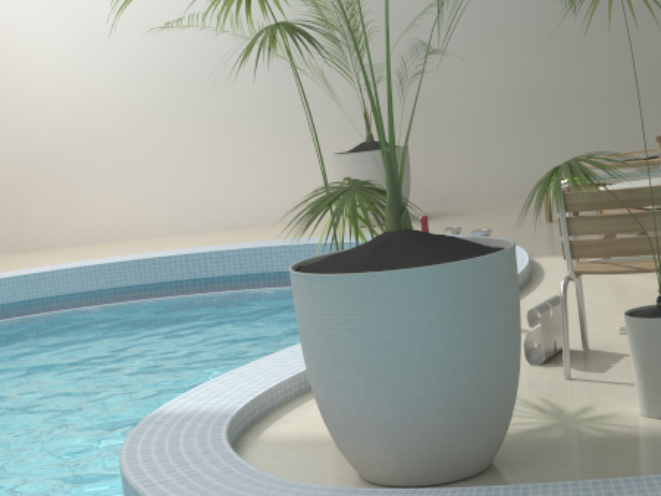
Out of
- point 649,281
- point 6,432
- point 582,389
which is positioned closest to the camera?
point 582,389

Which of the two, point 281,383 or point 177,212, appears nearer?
point 281,383

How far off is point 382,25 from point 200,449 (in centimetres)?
837

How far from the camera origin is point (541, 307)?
5.09 m

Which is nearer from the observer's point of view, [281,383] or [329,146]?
[281,383]

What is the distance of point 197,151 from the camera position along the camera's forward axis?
12.4 m

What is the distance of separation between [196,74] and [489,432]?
29.7ft

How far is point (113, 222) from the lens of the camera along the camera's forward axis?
12611 millimetres

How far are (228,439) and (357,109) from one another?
8.16 m

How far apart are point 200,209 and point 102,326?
3521 millimetres

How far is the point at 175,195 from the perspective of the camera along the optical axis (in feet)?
40.9

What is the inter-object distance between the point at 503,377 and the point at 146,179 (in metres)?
9.19

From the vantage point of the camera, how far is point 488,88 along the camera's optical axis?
1188 centimetres

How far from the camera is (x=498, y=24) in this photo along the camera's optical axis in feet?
38.7

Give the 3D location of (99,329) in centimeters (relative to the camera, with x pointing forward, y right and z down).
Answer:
(896, -161, 57)

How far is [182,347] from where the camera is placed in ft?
25.8

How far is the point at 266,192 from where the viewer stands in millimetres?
12333

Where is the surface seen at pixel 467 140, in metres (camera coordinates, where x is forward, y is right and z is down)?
(11.97, 1.25, -0.98)

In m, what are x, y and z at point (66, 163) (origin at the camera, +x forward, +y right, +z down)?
(12.61, -2.57, -0.82)

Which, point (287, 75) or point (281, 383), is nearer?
point (281, 383)

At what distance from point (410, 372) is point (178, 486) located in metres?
0.76

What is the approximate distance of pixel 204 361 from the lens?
24.0 ft

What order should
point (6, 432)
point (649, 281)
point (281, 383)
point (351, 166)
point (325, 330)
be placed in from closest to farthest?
point (325, 330) < point (281, 383) < point (6, 432) < point (649, 281) < point (351, 166)
